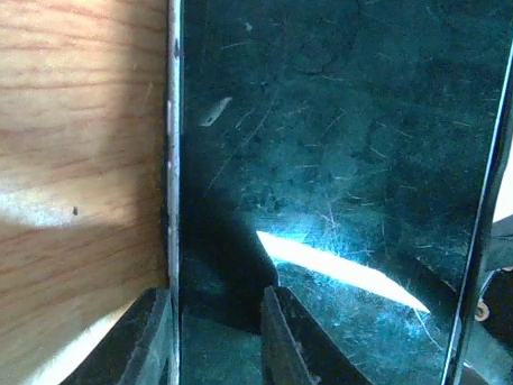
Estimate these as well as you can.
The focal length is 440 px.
Query: Operator question: is the dark phone at 345,57 to the gripper's left in this view? Answer yes or no.
Result: No
